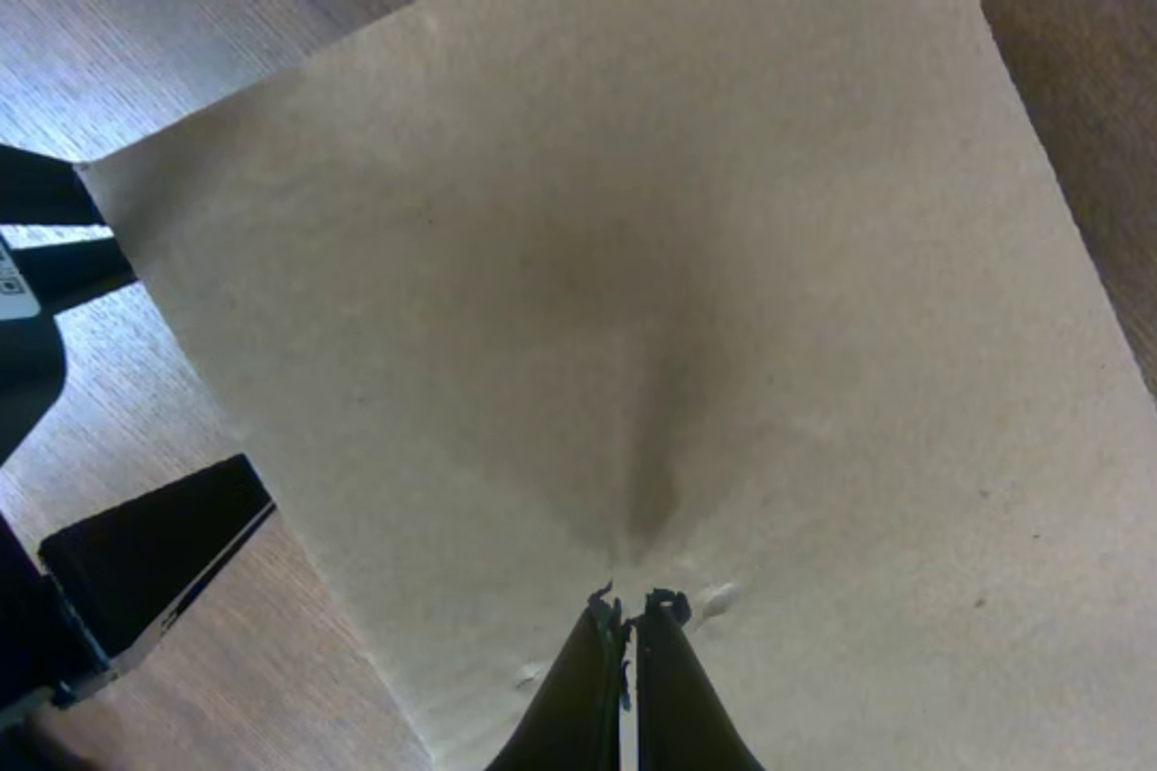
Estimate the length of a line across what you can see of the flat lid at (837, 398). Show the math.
True size ≈ 13.3 cm
Edges: (350, 616), (1100, 282)
Apparent size = √((1100 − 350)² + (616 − 282)²) = 821 px
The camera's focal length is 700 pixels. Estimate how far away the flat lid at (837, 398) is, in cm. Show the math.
Depth = focal length × true size / apparent size = 700 × 13.3 / 821 = 11.3 cm
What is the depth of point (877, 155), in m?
0.108
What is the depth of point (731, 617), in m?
0.115
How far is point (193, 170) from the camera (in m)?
0.103
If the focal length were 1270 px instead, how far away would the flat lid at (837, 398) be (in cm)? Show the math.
Depth = focal length × true size / apparent size = 1270 × 13.3 / 821 = 20.6 cm
